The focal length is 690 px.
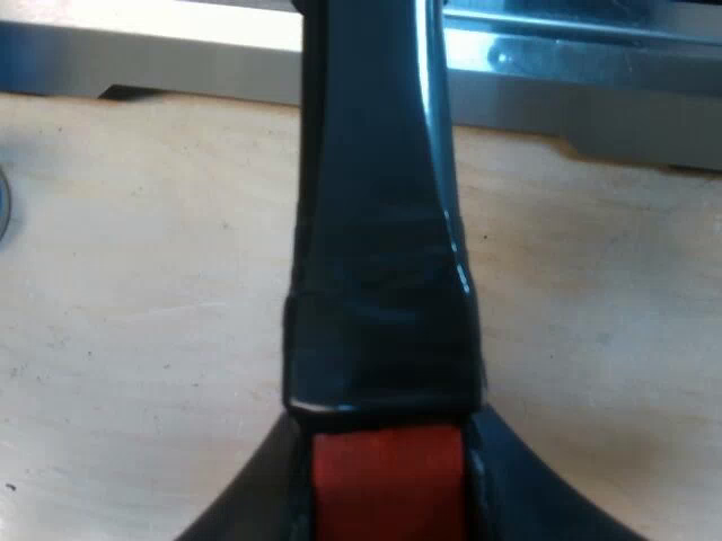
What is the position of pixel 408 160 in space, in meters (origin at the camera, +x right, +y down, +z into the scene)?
(0.005, -0.016, 0.092)

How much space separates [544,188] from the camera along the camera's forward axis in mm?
257

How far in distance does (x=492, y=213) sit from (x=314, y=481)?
18.3 centimetres

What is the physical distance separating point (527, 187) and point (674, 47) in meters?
0.070

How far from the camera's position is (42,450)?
245 millimetres

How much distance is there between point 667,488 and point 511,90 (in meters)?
0.145

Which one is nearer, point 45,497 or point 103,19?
point 103,19

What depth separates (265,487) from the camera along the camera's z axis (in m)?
0.082

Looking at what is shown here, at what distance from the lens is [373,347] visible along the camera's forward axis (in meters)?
0.087

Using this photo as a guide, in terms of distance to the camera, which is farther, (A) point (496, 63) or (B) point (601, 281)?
(B) point (601, 281)

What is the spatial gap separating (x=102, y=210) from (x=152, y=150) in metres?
0.029

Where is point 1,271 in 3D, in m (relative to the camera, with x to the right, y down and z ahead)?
(-0.136, -0.004, 0.256)

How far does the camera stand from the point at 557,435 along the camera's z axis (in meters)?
0.242

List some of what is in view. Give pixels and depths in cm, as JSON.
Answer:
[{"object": "black handle", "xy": [378, 225], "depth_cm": 9.0}]

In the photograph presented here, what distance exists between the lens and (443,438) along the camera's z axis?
0.088m

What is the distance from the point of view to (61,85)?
0.787ft

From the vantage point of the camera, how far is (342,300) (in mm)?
89

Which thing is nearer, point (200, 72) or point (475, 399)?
point (475, 399)
